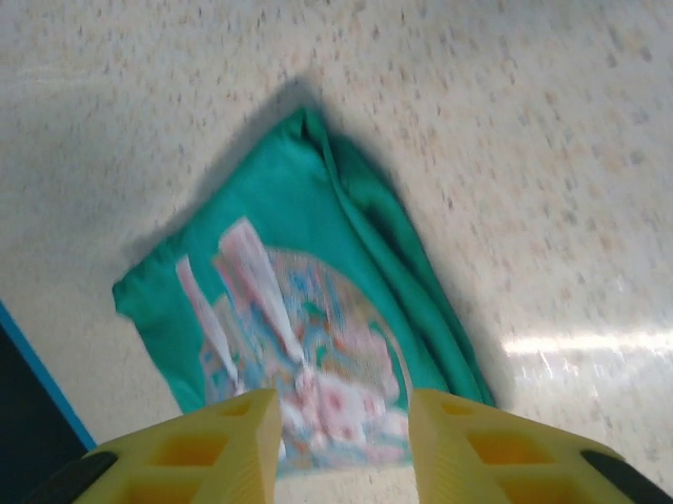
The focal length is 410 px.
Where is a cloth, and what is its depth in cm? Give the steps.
Location: (298, 288)
Opposite edges: (214, 195), (397, 462)
Apparent span = √((397 − 214)² + (462 − 195)²) = 324 px
True span ≈ 15.7 cm
Depth = focal length × true span ÷ apparent span = 410 × 15.7 ÷ 324 = 19.9 cm
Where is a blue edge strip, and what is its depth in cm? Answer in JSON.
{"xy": [87, 441], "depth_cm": 59.9}
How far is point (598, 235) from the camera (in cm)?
14.9
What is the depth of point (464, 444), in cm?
6.5
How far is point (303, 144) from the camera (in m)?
0.171
